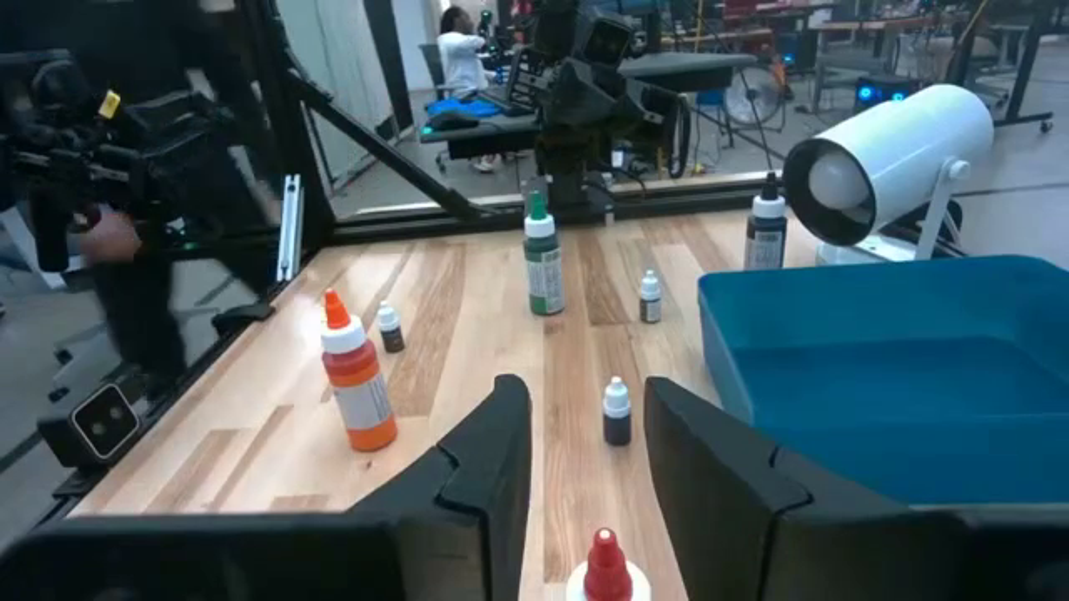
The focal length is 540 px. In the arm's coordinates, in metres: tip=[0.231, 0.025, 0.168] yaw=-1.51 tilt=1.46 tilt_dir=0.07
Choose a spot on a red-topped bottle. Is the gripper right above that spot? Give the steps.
Red-topped bottle: at (605, 566)
Spot straight below the gripper: below the picture
Error right in the picture ~ 0.006 m
Error up in the picture ~ 0.018 m
Picture right, in the arm's axes = (cos(yaw), sin(yaw)) = (cos(-1.51), sin(-1.51)) = (0.061, -0.998)
Picture up, in the arm's axes = (-sin(yaw), cos(yaw)) = (0.998, 0.061)
Move = error right * picture right + error up * picture up = 0.006 * (0.061, -0.998) + 0.018 * (0.998, 0.061) = (0.018, -0.005) m
New position = tip + move = (0.231, 0.025) + (0.018, -0.005) = (0.249, 0.020) m
Length of the move = sqrt(0.018**2 + (-0.005)**2) = 0.019 m
Lined up (within 0.02 m)? 0.019 < 0.02, so yes
